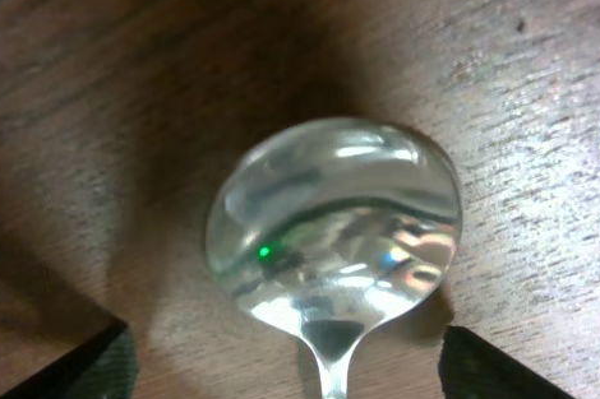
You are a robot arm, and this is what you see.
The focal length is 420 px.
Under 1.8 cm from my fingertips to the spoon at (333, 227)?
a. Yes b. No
b. No

